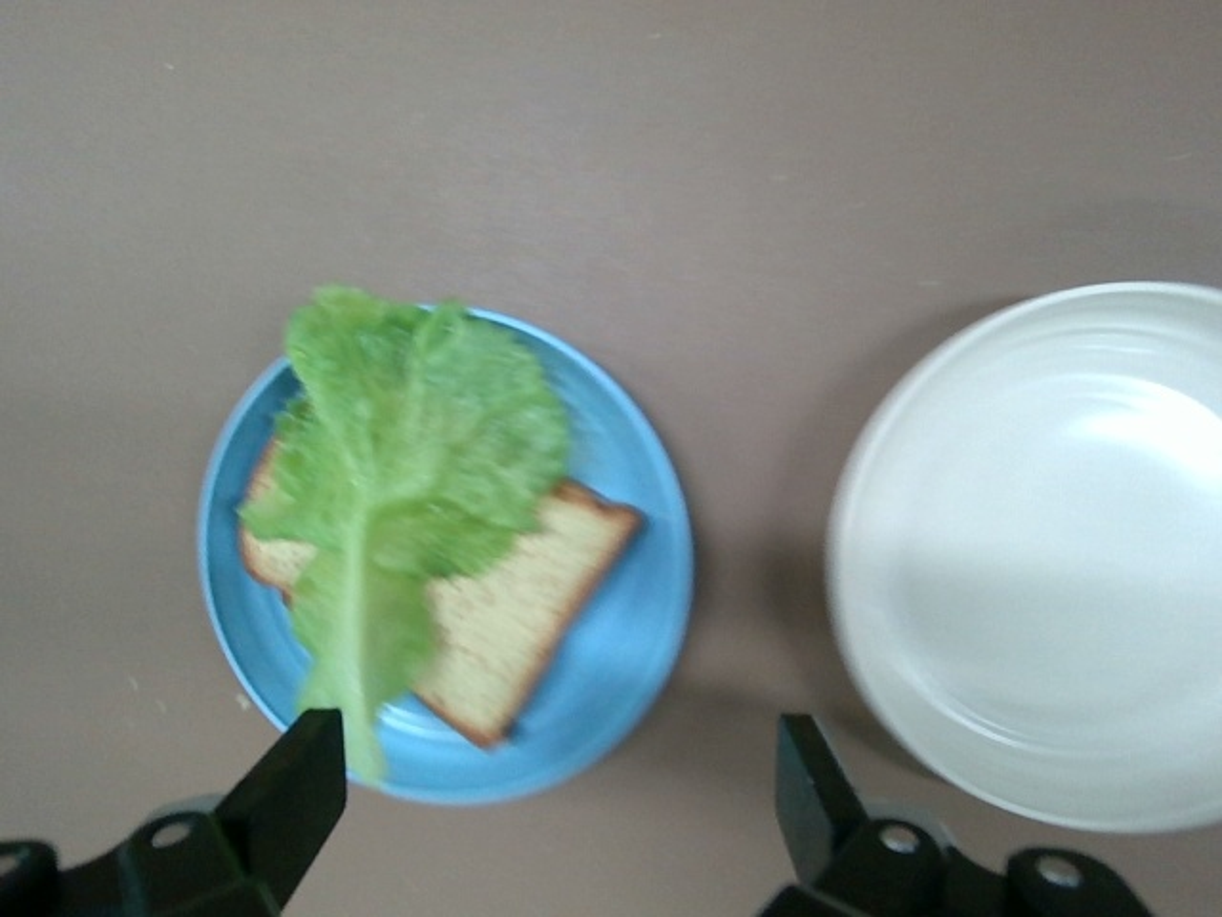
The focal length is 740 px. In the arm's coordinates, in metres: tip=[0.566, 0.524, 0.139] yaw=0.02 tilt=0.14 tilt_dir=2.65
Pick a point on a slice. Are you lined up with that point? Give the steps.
Slice: at (512, 619)
Where the gripper would land: (628, 594)
Gap right in the image ≈ -0.044 m
Gap up in the image ≈ -0.008 m
Image right, in the arm's axes = (cos(yaw), sin(yaw)) = (cos(0.02), sin(0.02)) = (1.000, 0.020)
Image up, in the arm's axes = (-sin(yaw), cos(yaw)) = (-0.020, 1.000)
Move = gap right × image right + gap up × image up = -0.044 × (1.000, 0.020) + (-0.008) × (-0.020, 1.000) = (-0.044, -0.009) m
Goal = tip + move = (0.566, 0.524) + (-0.044, -0.009) = (0.522, 0.515) m
Length of the move = √((-0.044)² + (-0.009)²) = 0.045 m
Lined up (within 0.02 m)? 0.045 ≥ 0.02, so no
